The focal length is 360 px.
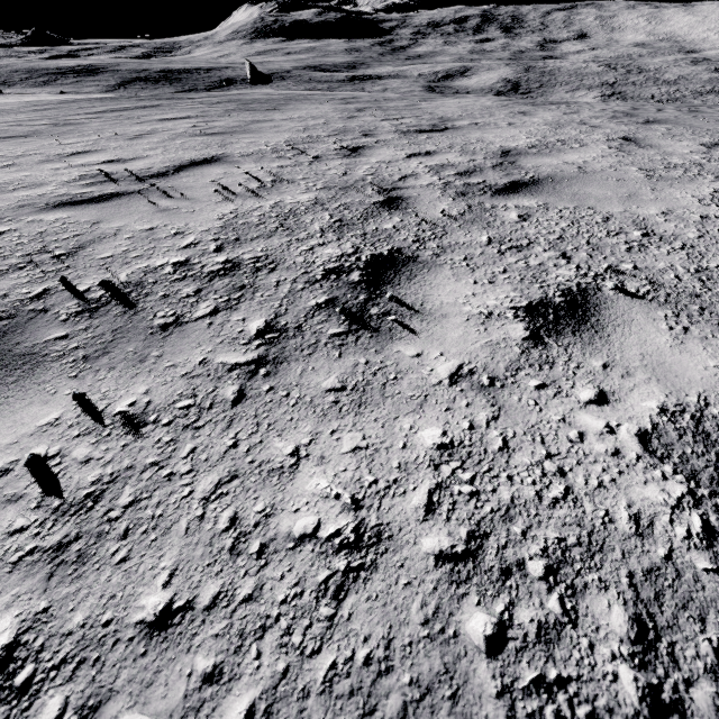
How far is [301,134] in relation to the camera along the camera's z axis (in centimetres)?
659

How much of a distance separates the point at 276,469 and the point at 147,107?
554 inches

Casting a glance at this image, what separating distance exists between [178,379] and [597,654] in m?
1.59

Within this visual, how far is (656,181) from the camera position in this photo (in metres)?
3.65

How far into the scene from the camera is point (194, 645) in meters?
0.82

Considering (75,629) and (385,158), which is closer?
(75,629)

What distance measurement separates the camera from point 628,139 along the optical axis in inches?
214

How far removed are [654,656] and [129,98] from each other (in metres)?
19.6

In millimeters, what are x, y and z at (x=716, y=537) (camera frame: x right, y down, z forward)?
(958, 478, 965)

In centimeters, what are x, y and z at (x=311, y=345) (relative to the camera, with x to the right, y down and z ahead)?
(-22, -7, 168)

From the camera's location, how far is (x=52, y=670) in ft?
2.60

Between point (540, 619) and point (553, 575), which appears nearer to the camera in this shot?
point (540, 619)

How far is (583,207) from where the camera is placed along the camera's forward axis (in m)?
3.06

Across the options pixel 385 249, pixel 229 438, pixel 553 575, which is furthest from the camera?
pixel 385 249

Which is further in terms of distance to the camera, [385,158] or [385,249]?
[385,158]

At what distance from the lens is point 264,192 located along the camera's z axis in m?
3.58

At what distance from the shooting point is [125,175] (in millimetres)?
4250

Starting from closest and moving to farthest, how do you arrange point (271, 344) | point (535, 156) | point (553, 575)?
1. point (553, 575)
2. point (271, 344)
3. point (535, 156)

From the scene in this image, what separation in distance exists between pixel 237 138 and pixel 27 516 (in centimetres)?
682

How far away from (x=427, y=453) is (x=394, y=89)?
3628 inches

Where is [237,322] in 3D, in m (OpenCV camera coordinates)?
(-0.62, -0.19, 1.84)

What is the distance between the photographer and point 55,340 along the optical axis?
1.75m

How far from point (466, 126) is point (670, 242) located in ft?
19.7
